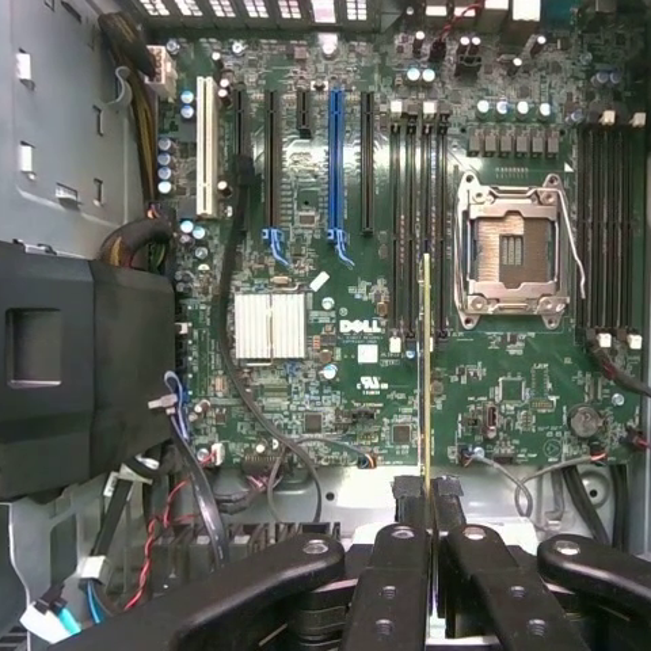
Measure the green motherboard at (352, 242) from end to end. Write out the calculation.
Actual span ≈ 30.6 cm
Edge pixels: (180, 245), (642, 237)
Span in pixels = √((642 - 180)² + (245 - 237)²) = 462 px
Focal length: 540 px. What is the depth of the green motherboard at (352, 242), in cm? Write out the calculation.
Depth = focal length · actual span / span in pixels = 540 · 30.6 / 462 = 35.8 cm
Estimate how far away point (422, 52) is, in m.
0.349
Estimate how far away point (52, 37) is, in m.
0.243
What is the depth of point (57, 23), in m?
0.248
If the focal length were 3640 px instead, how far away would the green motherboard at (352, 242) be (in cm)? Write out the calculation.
Depth = focal length · actual span / span in pixels = 3640 · 30.6 / 462 = 241.1 cm
